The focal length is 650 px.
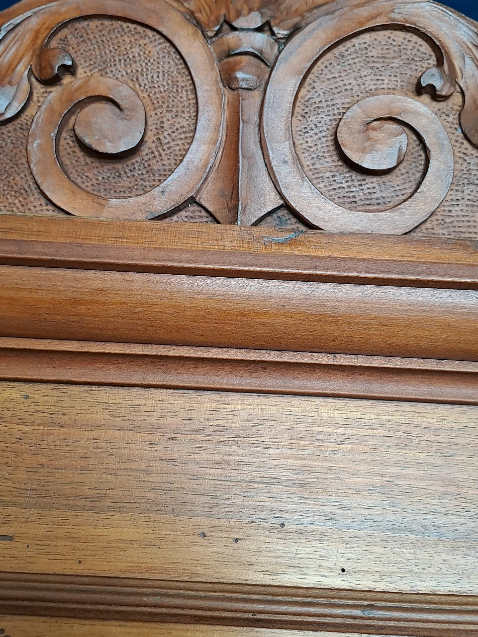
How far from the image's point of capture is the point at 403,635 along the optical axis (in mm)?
394

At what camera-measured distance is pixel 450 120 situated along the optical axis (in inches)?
18.3

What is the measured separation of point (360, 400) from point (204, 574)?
151mm

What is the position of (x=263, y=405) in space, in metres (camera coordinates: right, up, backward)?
(0.02, -0.06, -0.44)

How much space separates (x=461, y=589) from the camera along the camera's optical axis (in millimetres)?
401

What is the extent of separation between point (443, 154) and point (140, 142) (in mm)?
212

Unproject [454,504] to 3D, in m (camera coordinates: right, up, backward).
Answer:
(0.14, -0.12, -0.42)

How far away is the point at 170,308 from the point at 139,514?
13 centimetres

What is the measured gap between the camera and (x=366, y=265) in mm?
417

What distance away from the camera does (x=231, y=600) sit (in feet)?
1.30

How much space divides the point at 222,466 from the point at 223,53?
29cm

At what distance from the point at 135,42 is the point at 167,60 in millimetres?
28

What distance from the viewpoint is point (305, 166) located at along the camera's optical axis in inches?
17.9

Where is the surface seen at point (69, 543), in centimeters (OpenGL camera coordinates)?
(-11, -14, -41)

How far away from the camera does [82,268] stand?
1.37ft

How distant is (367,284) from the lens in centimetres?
42

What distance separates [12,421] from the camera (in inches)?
17.3
